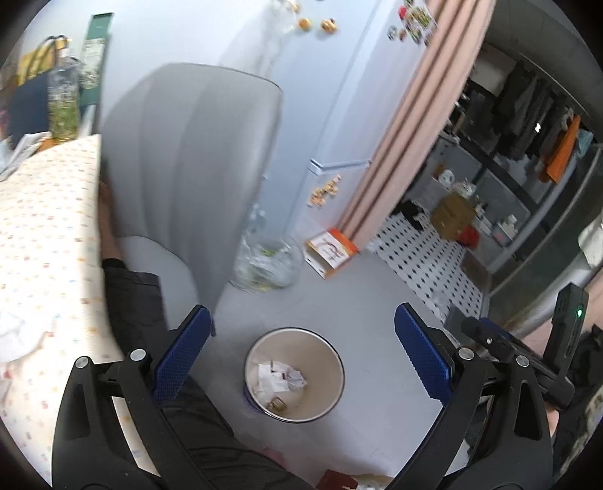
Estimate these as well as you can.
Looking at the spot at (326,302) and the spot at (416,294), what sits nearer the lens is the spot at (326,302).
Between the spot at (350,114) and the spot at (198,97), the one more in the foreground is the spot at (198,97).
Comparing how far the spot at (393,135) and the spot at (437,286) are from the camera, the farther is the spot at (437,286).
